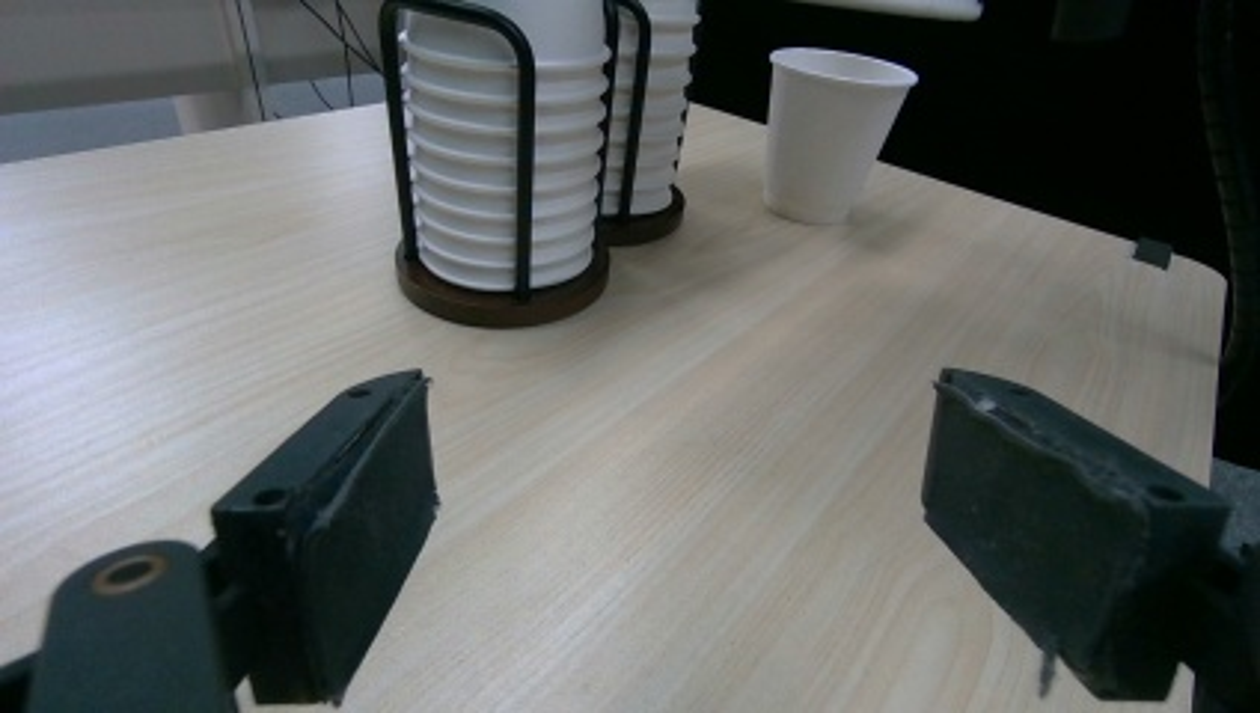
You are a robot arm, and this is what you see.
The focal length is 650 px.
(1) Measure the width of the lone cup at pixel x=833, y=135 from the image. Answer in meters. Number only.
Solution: 0.069
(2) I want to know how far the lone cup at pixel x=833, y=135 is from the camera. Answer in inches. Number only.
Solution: 15.1
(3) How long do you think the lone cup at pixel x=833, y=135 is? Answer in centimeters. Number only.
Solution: 11.1
